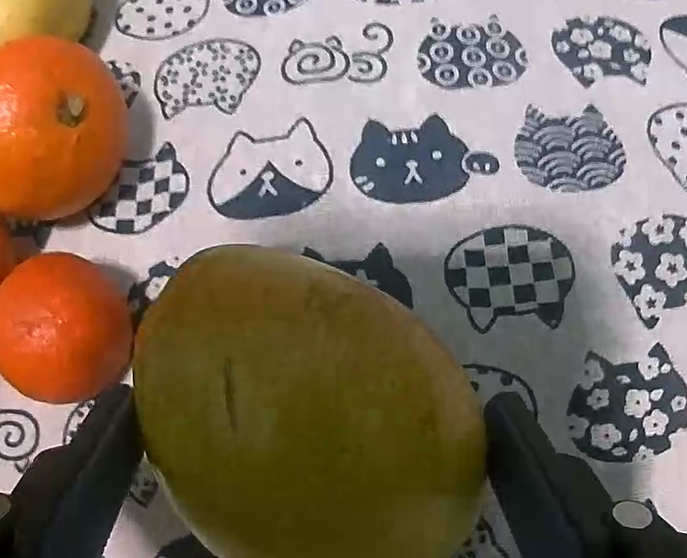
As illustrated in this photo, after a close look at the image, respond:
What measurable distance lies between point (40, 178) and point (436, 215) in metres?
0.12

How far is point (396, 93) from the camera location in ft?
0.64

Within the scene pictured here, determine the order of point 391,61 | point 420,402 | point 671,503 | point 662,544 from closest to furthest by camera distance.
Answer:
point 662,544
point 420,402
point 671,503
point 391,61

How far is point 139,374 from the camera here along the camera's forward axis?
10.4cm

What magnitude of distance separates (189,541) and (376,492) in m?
0.08

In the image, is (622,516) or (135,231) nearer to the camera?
(622,516)

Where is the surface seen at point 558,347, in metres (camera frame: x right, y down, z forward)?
(0.064, 0.021, 0.161)

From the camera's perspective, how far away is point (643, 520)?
0.07 m

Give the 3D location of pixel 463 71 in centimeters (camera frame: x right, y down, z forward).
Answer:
(4.4, -7.5, 19.5)

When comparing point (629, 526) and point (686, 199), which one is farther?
point (686, 199)

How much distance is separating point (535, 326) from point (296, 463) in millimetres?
99

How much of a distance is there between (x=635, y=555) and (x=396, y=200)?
13.5 cm

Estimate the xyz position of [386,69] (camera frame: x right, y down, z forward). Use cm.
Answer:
(1.6, -7.6, 19.8)

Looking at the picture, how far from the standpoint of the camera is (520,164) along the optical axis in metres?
0.18

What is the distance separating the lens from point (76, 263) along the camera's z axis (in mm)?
152

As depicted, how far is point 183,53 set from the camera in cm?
20.9

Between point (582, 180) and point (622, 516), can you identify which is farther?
point (582, 180)

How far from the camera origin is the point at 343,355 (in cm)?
9.5

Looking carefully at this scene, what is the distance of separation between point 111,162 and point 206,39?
2.90 inches

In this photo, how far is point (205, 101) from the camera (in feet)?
0.66

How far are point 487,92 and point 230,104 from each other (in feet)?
0.31

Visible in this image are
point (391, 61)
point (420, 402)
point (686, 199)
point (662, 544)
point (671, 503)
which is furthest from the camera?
point (391, 61)

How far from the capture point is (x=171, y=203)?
0.19 metres
